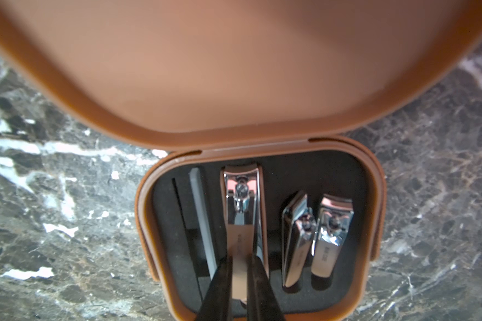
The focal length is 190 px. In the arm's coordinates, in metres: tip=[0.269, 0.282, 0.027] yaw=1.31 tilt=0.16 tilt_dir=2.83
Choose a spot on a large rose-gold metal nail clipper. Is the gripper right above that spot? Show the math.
Large rose-gold metal nail clipper: at (244, 220)
Spot straight below the gripper: (239, 266)
Gap right in the image ≈ 0.002 m
Gap up in the image ≈ 0.027 m
Image right, in the arm's axes = (cos(yaw), sin(yaw)) = (cos(1.31), sin(1.31)) = (0.258, 0.966)
Image up, in the arm's axes = (-sin(yaw), cos(yaw)) = (-0.966, 0.258)
Move = gap right · image right + gap up · image up = 0.002 · (0.258, 0.966) + 0.027 · (-0.966, 0.258) = (-0.026, 0.009) m
Goal = tip + move = (0.269, 0.282) + (-0.026, 0.009) = (0.243, 0.291) m
Distance to move = √((-0.026)² + 0.009²) = 0.028 m
Lined up (within 0.02 m)? 0.028 ≥ 0.02, so no
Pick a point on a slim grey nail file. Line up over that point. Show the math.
Slim grey nail file: at (202, 220)
Spot straight below the gripper: (239, 266)
Gap right in the image ≈ -0.017 m
Gap up in the image ≈ 0.025 m
Image right, in the arm's axes = (cos(yaw), sin(yaw)) = (cos(1.31), sin(1.31)) = (0.258, 0.966)
Image up, in the arm's axes = (-sin(yaw), cos(yaw)) = (-0.966, 0.258)
Move = gap right · image right + gap up · image up = -0.017 · (0.258, 0.966) + 0.025 · (-0.966, 0.258) = (-0.029, -0.010) m
Goal = tip + move = (0.269, 0.282) + (-0.029, -0.010) = (0.240, 0.272) m
Distance to move = √((-0.029)² + (-0.010)²) = 0.031 m
Lined up to begin with (within 0.02 m)? 0.031 ≥ 0.02, so no
